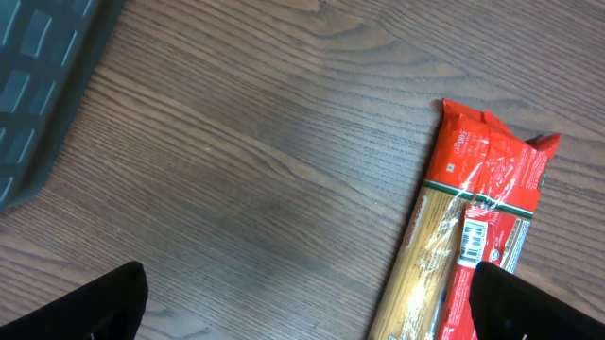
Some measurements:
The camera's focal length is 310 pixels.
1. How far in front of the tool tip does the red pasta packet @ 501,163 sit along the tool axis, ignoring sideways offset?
The fingertips would draw even with the red pasta packet @ 501,163 after a forward move of 12.5 centimetres.
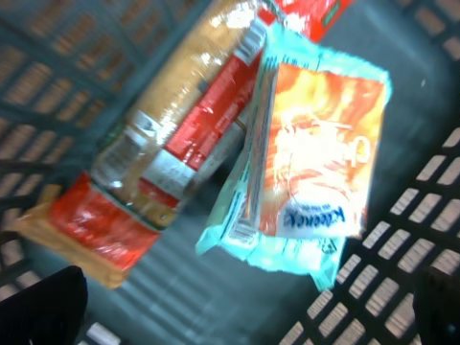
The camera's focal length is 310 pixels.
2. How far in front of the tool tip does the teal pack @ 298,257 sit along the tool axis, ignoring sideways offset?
The fingertips would draw even with the teal pack @ 298,257 after a forward move of 6.4 centimetres.
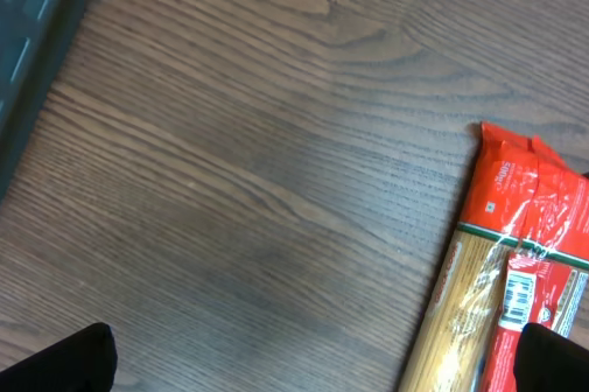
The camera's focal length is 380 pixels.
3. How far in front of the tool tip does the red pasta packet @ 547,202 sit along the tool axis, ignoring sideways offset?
The fingertips would draw even with the red pasta packet @ 547,202 after a forward move of 12.5 centimetres.
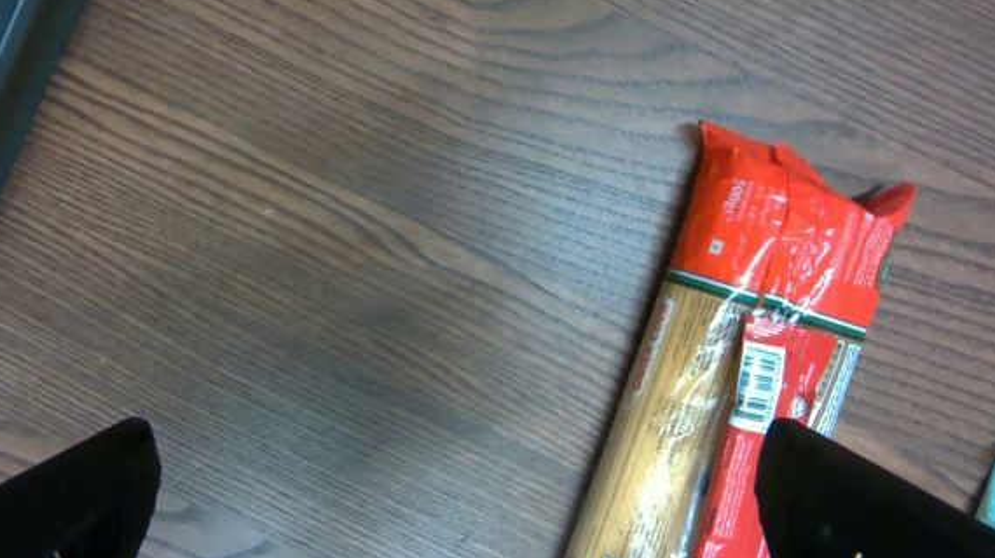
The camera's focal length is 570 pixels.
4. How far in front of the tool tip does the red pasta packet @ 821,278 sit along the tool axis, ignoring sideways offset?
The fingertips would draw even with the red pasta packet @ 821,278 after a forward move of 11.9 centimetres.
